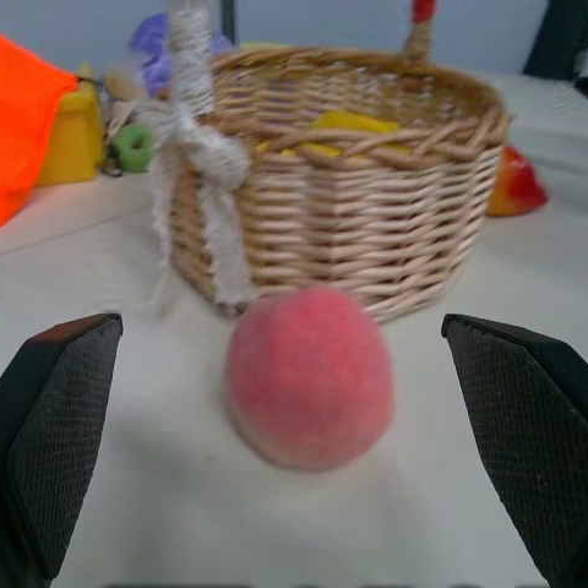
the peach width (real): 0.063 m
